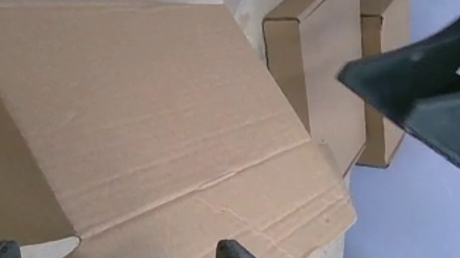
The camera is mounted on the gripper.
Query: To reach the cardboard located at (312,34) in this image, which way should the box located at (127,127) go vertically?
Result: up
Query: Does sliding the box located at (127,127) across to the cardboard located at (312,34) bring it closer to the camera or take it farther from the camera?
Result: farther
Query: State whether the cardboard located at (312,34) appears to the left or right of the gripper in the photo.
Result: right
Query: In terms of the image's left and right, which way does the box located at (127,127) go to reach the cardboard located at (312,34)?
Result: right
